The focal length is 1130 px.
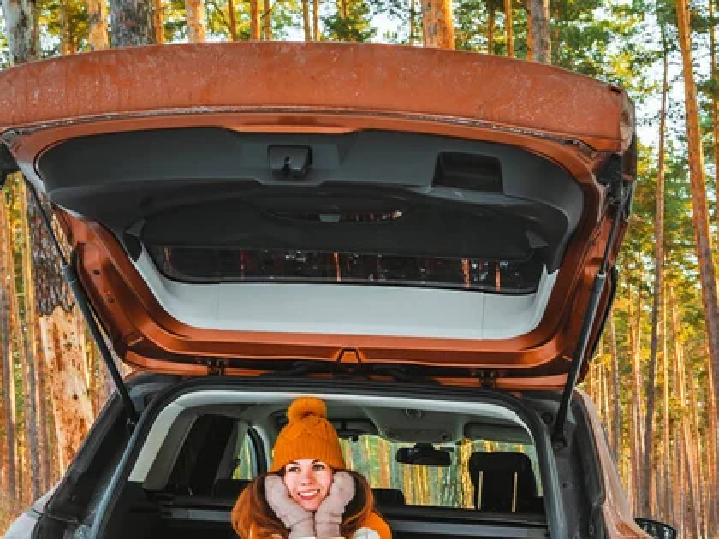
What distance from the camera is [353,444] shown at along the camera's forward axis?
4.75 m

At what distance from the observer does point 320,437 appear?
3.67 m

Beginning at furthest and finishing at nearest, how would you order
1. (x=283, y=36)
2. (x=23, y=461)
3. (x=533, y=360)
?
(x=23, y=461)
(x=283, y=36)
(x=533, y=360)

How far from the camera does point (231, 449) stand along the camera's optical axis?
4947 millimetres

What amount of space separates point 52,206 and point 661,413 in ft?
148

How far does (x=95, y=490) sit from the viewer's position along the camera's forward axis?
333 centimetres

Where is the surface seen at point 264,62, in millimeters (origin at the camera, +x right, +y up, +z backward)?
(-197, 430, -2337)

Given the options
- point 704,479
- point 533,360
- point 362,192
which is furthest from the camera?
point 704,479

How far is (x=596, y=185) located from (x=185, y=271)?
1.49 metres

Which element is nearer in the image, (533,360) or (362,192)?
(362,192)

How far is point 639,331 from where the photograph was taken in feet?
140

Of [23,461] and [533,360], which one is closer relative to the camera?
[533,360]

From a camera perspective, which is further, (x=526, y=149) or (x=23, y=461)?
(x=23, y=461)

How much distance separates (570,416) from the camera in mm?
3446

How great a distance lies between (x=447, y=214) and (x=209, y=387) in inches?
38.5

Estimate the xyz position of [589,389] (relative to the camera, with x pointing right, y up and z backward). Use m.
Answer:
(9.73, -5.07, -47.99)

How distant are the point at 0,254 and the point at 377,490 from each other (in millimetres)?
20788

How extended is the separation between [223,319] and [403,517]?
97cm

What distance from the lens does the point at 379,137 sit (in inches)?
105

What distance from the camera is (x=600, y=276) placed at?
10.1 ft

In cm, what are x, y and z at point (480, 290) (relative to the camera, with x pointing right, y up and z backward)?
(39, -7, -364)

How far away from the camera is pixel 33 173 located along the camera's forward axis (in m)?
2.97

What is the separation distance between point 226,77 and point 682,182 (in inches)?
1261
